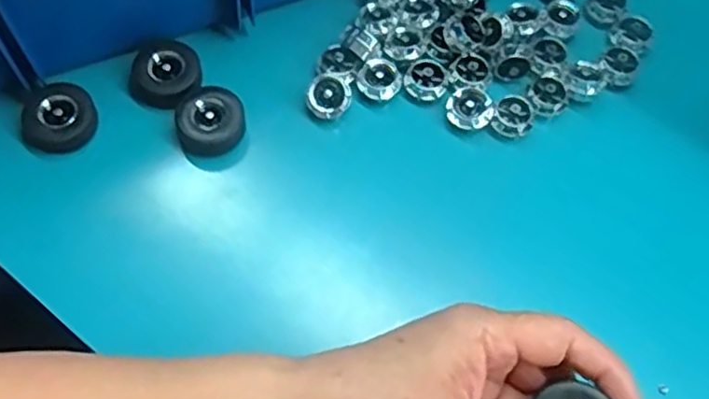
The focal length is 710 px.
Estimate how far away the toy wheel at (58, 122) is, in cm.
39.0
